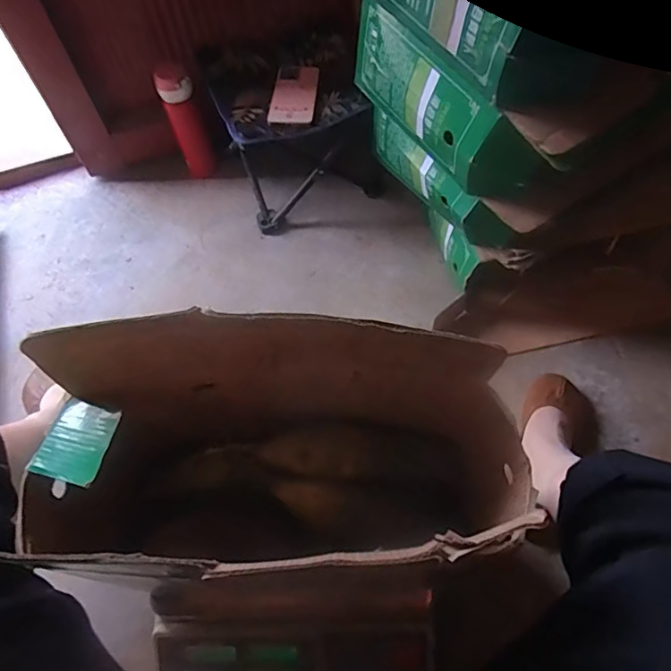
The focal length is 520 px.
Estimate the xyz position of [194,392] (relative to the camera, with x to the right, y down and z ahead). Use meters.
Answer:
(-0.127, 0.051, 0.472)

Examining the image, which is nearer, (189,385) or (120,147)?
(189,385)

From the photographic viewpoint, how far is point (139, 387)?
453mm

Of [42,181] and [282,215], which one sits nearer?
[282,215]

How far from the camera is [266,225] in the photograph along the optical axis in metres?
0.997

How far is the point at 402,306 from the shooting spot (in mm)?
906

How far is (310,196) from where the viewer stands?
1041 mm

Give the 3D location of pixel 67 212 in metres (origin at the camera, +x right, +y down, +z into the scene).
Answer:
(-0.543, -0.249, 1.059)

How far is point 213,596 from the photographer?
0.599 meters

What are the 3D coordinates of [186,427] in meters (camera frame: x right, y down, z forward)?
(-0.144, 0.089, 0.506)

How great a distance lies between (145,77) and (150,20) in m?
0.095

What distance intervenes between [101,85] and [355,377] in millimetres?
834

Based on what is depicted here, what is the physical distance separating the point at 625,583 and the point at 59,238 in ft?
3.494

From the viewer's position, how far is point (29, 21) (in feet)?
2.840

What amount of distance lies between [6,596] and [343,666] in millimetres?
392

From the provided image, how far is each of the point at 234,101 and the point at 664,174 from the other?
2.299 feet

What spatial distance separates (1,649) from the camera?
0.362m

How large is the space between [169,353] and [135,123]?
781 mm

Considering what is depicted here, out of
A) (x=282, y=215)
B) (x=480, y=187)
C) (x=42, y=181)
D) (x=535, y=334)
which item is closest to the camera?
(x=480, y=187)

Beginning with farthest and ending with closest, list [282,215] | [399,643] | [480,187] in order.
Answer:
[282,215] → [480,187] → [399,643]

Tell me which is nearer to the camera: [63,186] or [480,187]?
[480,187]

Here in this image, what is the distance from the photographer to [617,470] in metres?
0.470

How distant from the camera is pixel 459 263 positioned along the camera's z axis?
842 mm
